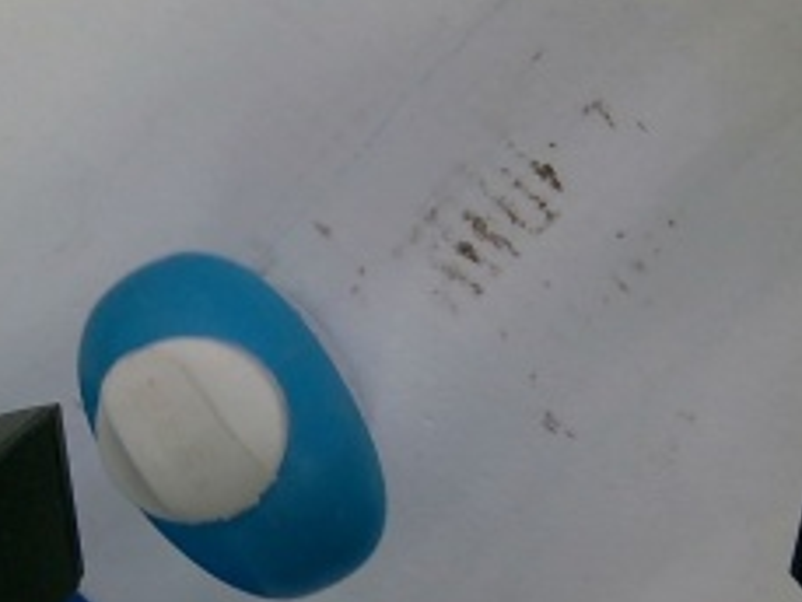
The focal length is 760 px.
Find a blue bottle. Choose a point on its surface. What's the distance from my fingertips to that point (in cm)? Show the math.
Where the fingertips would meet: at (432, 466), depth ≈ 11.4 cm
Blue bottle: at (232, 449), depth ≈ 12.7 cm
Forward = object depth - fingertip depth = 12.7 - 11.4 = 1.3 cm
Right of the fingertips ≈ -3.2 cm
Down from the fingertips ≈ -0.2 cm
Straight-line distance = sqrt(forward^2 + right^2 + down^2) = sqrt(1.3^2 + (-3.2)^2 + (-0.2)^2) = 3.5 cm
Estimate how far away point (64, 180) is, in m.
0.310
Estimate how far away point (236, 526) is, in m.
0.156
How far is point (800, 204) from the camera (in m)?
0.318
